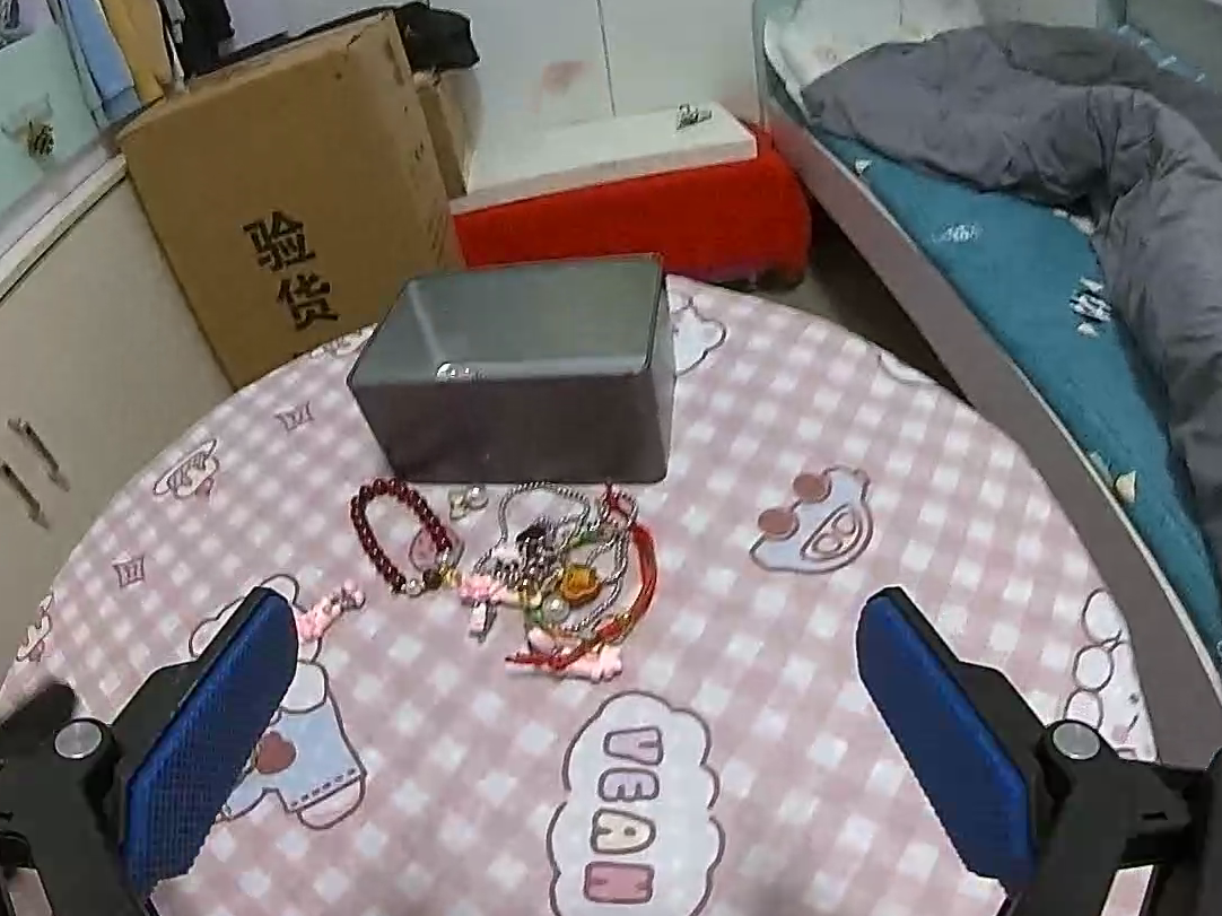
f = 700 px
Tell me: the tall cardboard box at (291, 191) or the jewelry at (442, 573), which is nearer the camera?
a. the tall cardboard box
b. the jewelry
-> b. the jewelry
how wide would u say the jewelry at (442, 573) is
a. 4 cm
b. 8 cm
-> a. 4 cm
